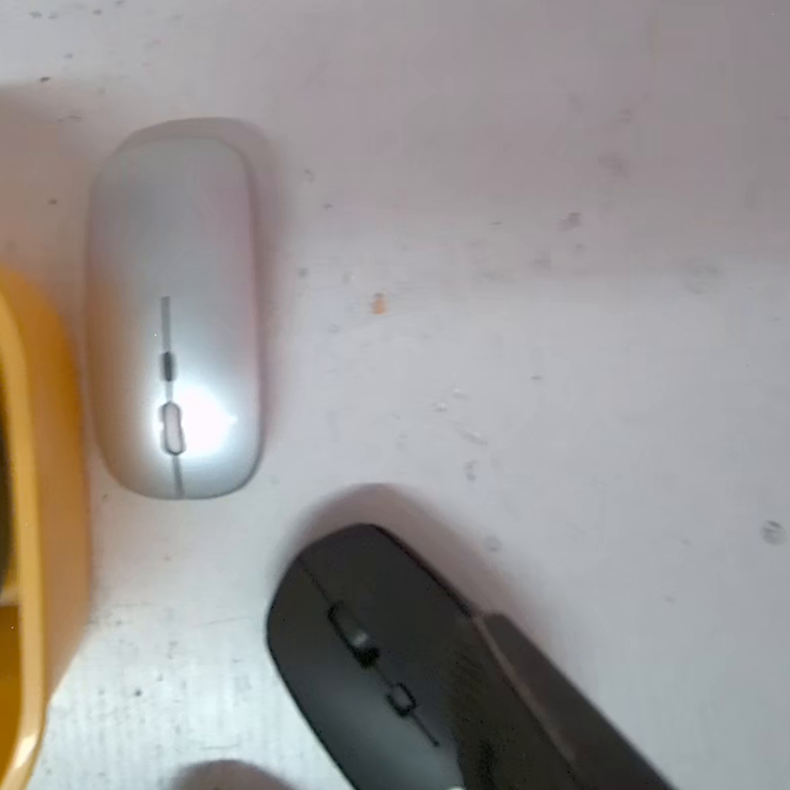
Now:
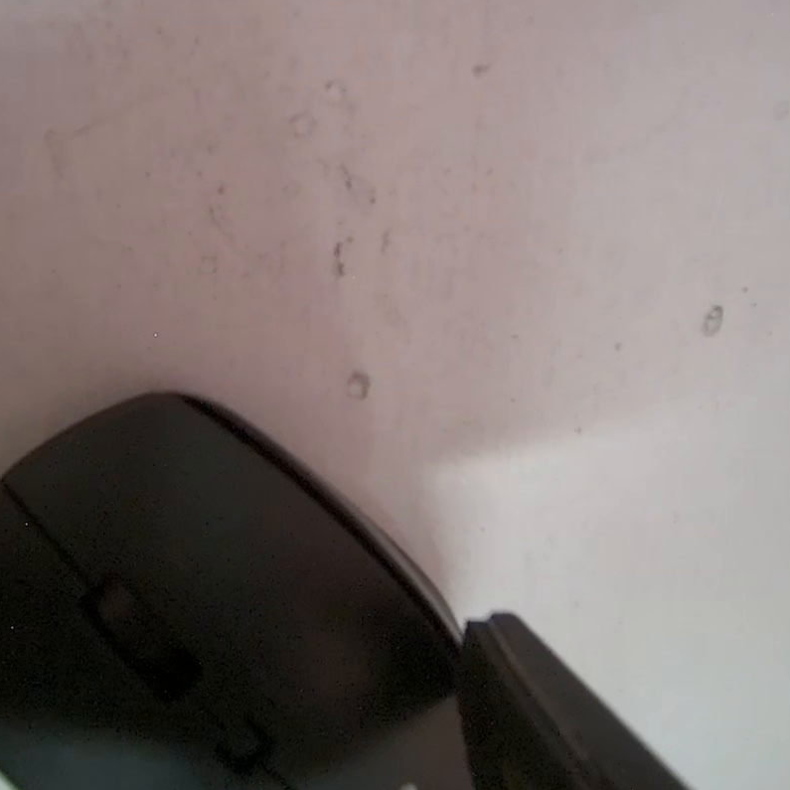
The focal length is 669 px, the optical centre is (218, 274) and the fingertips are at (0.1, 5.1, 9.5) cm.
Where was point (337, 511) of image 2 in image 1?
[434, 576]
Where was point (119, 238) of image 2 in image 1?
[357, 455]
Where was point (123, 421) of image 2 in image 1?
[349, 534]
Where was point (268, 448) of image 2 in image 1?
[407, 549]
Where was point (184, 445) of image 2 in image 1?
[372, 546]
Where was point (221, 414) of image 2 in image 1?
[388, 534]
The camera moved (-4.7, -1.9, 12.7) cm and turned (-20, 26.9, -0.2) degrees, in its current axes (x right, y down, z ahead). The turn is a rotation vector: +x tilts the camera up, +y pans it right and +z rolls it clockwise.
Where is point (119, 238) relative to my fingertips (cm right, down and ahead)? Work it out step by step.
Same point in image 1: (357, 455)
Lens distortion: small
Corrected for the turn = (357, 455) rotated by (20, -26.9, 0.2) degrees = (34, 214)
Parallax in x = 34 − 119 = -85 px
Pixels from centre = 34 − 218 = -184 px
Depth = (focal length × move right − pixels from centre × move ahead) / parallax = (669 × (-4.7) − (-184) × 12.7) / (-85) = (-3144.3 − (-2336.8)) / (-85) = -807.5 / (-85) = 9.5 cm
Right of the camera = (x − centre x) × depth / focal length = (119 − 218) × 9.5 / 669 = -1.4 cm
Down from the camera = (y − centre y) × depth / focal length = (238 − 274) × 9.5 / 669 = -0.5 cm
From the fingertips = (right, down, depth) − fingertips = (-1.4, -0.5, 9.5) − (0.1, 5.1, 9.5) = (-1.5, -5.6, 0.0) cm
Is that point where the fingertips would close? no
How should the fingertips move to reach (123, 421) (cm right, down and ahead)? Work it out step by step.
Same point in image 1: (349, 534)
Lens distortion: small, but non-square pixels can throw off triangulation
Estimated depth ≈ 9.0 cm
Right of the camera = (x − centre x) × depth / focal length = (123 − 218) × 9.0 / 669 = -1.3 cm
Down from the camera = (y − centre y) × depth / focal length = (421 − 274) × 9.0 / 669 = 2.0 cm
From the fingertips = (right, down, depth) − fingertips = (-1.3, 2.0, 9.0) − (0.1, 5.1, 9.5) = (-1.4, -3.1, -0.5) cm
Is that point where the fingertips would close? no
